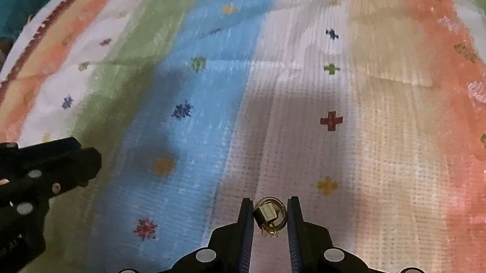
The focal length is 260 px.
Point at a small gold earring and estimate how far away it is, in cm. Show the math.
Pixel: (271, 218)
Edges: (270, 197), (270, 235)
Size in pixels = 235 - 197 = 38 px
Actual size: about 1.9 cm
Depth = focal length * actual size / size in pixels = 260 * 1.9 / 38 = 13.0 cm
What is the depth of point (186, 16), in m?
0.315
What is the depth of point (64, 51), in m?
0.316
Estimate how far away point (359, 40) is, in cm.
26.8
